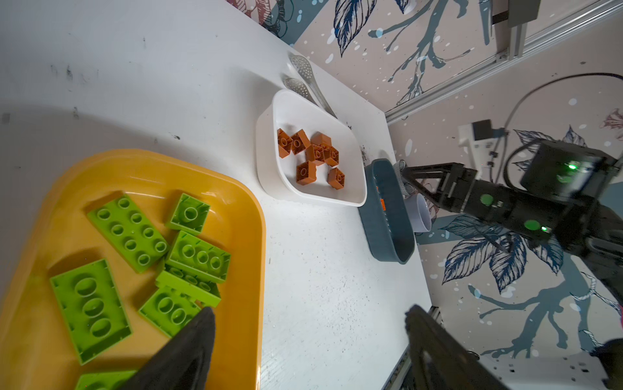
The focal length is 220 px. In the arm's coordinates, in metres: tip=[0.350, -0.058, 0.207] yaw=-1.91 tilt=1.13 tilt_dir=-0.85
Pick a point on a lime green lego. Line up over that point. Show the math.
Lime green lego: pixel (85, 289)
Going straight down, the gripper lands at: (168, 310)
Offset right in the image ≈ -0.062 m
Offset up in the image ≈ 0.014 m
Image right, in the arm's axes = (cos(yaw), sin(yaw)) = (cos(-1.91), sin(-1.91)) = (-0.333, -0.943)
Image up, in the arm's axes = (-sin(yaw), cos(yaw)) = (0.943, -0.333)
Move = offset right × image right + offset up × image up = -0.062 × (-0.333, -0.943) + 0.014 × (0.943, -0.333) = (0.034, 0.054) m
New position = tip + move = (0.350, -0.058) + (0.034, 0.054) = (0.384, -0.004) m
Distance to move = √(0.034² + 0.054²) = 0.064 m
Lined up to begin with (within 0.02 m)? 0.064 ≥ 0.02, so no
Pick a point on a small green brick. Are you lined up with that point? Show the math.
Small green brick: pixel (189, 215)
Going straight down, the gripper lands at: (168, 310)
Offset right in the image ≈ -0.002 m
Offset up in the image ≈ 0.084 m
Image right, in the arm's axes = (cos(yaw), sin(yaw)) = (cos(-1.91), sin(-1.91)) = (-0.333, -0.943)
Image up, in the arm's axes = (-sin(yaw), cos(yaw)) = (0.943, -0.333)
Move = offset right × image right + offset up × image up = -0.002 × (-0.333, -0.943) + 0.084 × (0.943, -0.333) = (0.080, -0.026) m
New position = tip + move = (0.350, -0.058) + (0.080, -0.026) = (0.430, -0.084) m
Distance to move = √(0.080² + (-0.026)²) = 0.084 m
Lined up (within 0.02 m)? 0.084 ≥ 0.02, so no
